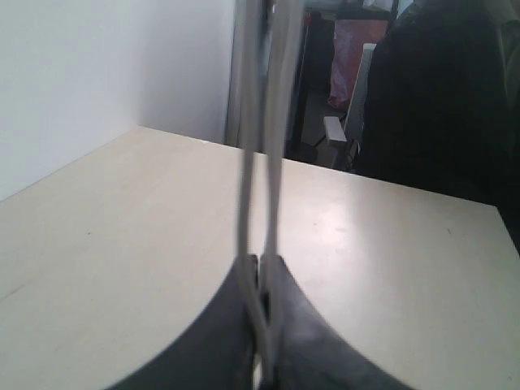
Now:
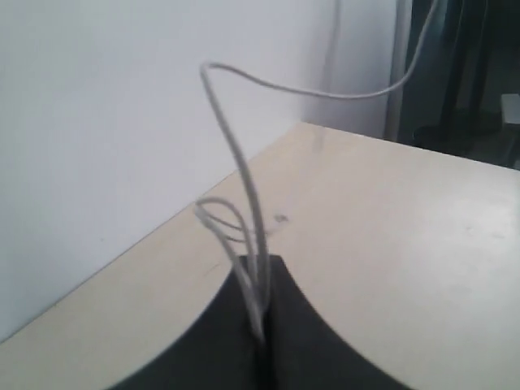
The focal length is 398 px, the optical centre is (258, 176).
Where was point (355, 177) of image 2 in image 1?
[201, 180]
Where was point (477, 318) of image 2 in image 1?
[335, 309]
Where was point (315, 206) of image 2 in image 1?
[158, 210]
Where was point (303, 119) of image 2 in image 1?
[140, 124]
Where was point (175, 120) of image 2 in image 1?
out of view
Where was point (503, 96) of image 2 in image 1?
[325, 118]
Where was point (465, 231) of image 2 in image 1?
[313, 226]
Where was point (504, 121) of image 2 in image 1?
[329, 138]
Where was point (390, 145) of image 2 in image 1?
[235, 151]
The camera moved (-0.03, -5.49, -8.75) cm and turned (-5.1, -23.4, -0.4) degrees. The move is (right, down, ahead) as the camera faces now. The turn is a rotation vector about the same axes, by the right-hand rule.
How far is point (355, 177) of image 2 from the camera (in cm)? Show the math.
Match in image 1: (201, 180)
Lens distortion: small
With the camera's turn undone = (201, 180) rotated by (5.1, 23.4, 0.4) degrees = (367, 144)
Parallax in y = 144 − 177 = -33 px
Pixels from centre = 144 − 176 = -32 px
Depth = (focal length × move down − pixels from centre × move ahead) / parallax = (398 × (-5.49) − (-32) × (-8.75)) / (-33) = (-2185.02 − 280) / (-33) = -2465.02 / (-33) = 74.7 cm
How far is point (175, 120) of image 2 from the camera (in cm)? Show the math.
Match in image 1: out of view, so can't triangulate
Depth by eye ≈ 63.4 cm
